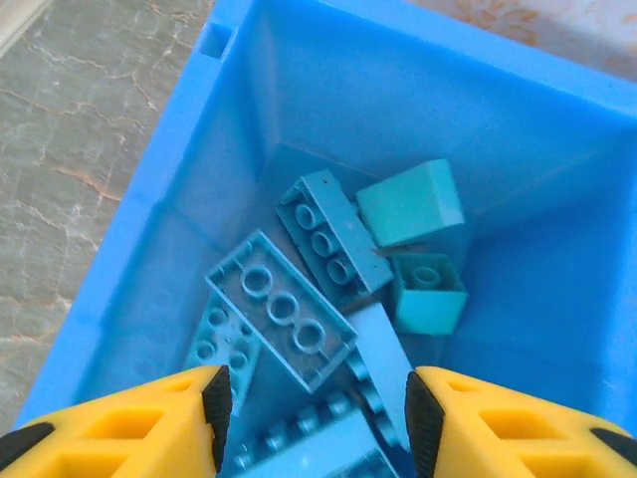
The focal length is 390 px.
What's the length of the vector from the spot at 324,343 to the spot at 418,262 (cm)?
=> 7.7 centimeters
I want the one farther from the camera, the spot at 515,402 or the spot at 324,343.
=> The spot at 324,343
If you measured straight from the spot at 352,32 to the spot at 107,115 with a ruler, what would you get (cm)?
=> 16.7 centimeters
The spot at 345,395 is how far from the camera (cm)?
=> 18.5 centimeters
